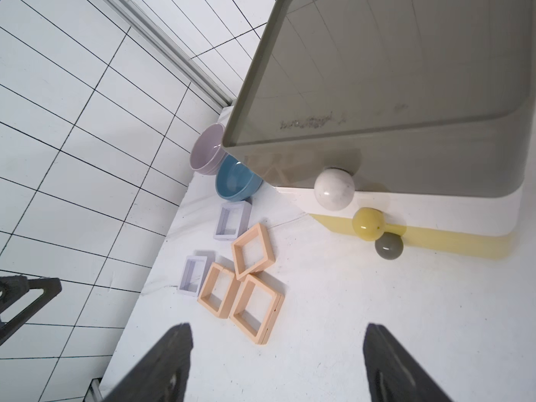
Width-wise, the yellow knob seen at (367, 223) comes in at three centimetres.
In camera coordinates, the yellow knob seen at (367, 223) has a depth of twenty-two centimetres.
